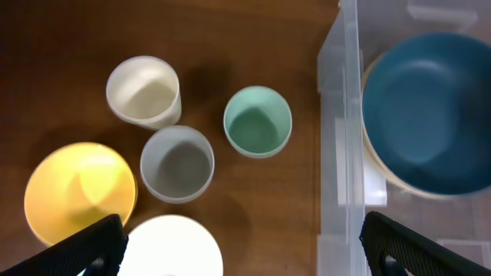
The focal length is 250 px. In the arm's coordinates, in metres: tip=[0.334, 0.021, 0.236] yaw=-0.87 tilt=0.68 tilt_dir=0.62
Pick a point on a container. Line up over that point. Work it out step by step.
Container: at (376, 23)
Going straight down, the gripper lands at: (232, 202)
Gap right in the picture ≈ 0.232 m
Gap up in the picture ≈ 0.291 m
Picture right, in the arm's axes = (cos(yaw), sin(yaw)) = (cos(-0.87), sin(-0.87)) = (0.645, -0.764)
Picture up, in the arm's axes = (-sin(yaw), cos(yaw)) = (0.764, 0.645)
Move = gap right × picture right + gap up × picture up = 0.232 × (0.645, -0.764) + 0.291 × (0.764, 0.645) = (0.372, 0.010) m
Target = tip + move = (0.334, 0.021) + (0.372, 0.010) = (0.706, 0.031) m
Distance to move = √(0.372² + 0.010²) = 0.372 m
Already lined up (within 0.02 m)? 0.372 ≥ 0.02, so no
